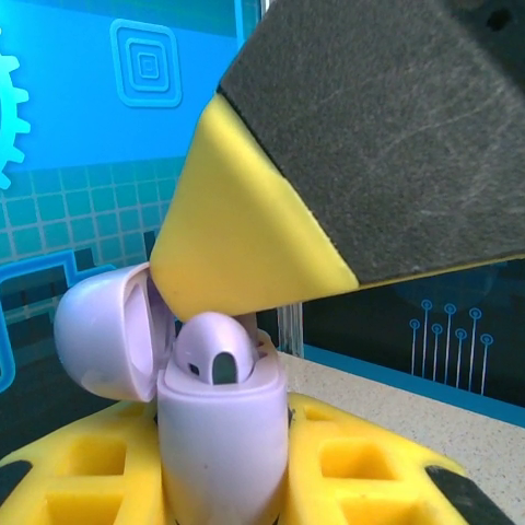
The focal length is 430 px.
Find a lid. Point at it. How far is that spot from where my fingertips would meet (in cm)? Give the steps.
Where the fingertips would meet: at (226, 418), depth ~ 9.3 cm
Lid: at (115, 322), depth ~ 7.0 cm
Ahead = object depth - fingertip depth = 7.0 - 9.3 = -2.3 cm
Right of the fingertips ~ -1.9 cm
Down from the fingertips ~ -2.4 cm
Straight-line distance = sqrt(ahead**2 + right**2 + down**2) = sqrt((-2.3)**2 + (-1.9)**2 + (-2.4)**2) = 3.8 cm
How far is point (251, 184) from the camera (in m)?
0.060
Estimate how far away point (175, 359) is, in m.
0.071
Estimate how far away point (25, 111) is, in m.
0.509
